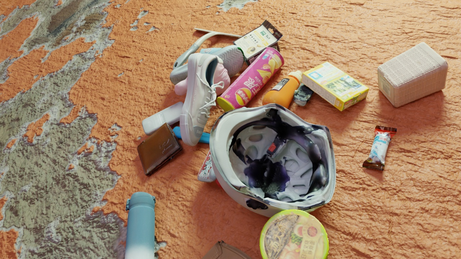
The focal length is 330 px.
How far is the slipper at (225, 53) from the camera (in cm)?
98.9
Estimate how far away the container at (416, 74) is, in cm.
73.6
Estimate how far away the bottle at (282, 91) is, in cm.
85.7
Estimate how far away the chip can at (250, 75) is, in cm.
90.8
